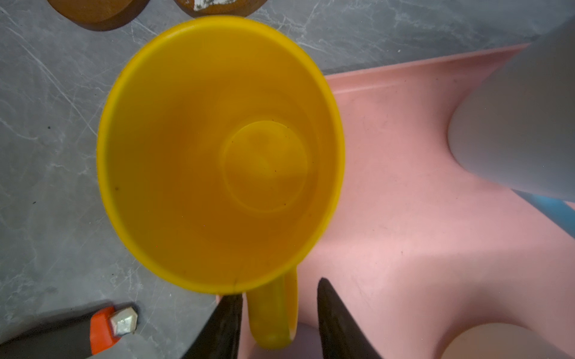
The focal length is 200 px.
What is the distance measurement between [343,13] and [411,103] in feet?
0.272

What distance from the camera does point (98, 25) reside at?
174mm

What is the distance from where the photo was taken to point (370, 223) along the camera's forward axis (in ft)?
0.500

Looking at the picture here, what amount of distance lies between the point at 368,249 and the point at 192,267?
129mm

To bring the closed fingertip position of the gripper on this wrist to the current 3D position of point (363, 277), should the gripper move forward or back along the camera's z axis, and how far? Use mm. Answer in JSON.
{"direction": "forward", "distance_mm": 59}

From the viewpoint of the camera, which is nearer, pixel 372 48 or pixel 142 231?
pixel 142 231

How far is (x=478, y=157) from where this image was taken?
0.121 metres

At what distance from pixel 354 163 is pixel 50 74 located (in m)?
0.284

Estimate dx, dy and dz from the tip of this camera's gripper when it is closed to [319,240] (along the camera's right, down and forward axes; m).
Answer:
(0.032, -0.004, 0.063)

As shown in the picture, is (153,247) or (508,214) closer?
(153,247)

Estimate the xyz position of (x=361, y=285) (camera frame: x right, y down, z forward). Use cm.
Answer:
(6.2, 7.8, 15.3)

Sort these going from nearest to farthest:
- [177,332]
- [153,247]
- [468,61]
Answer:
[153,247]
[468,61]
[177,332]

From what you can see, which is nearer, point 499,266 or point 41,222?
point 499,266

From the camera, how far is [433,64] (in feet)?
0.452

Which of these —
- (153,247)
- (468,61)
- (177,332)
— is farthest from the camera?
(177,332)

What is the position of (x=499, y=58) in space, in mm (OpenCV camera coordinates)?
(148, -74, 136)

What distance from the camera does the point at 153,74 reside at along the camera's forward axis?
0.071 metres

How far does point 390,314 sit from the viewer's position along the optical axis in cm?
15.1

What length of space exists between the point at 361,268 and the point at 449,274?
62 millimetres

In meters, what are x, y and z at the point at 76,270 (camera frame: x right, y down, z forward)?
(-0.187, 0.082, 0.185)

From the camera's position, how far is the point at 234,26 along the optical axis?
0.061 m

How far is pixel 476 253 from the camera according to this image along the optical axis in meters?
0.145

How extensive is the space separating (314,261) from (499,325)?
0.128m

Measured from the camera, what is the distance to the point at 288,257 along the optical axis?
63 mm

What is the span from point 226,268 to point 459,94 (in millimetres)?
186

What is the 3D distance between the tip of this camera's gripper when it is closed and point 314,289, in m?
0.076

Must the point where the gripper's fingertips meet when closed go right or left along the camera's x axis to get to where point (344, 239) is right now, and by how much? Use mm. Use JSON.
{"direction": "right", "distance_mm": 50}
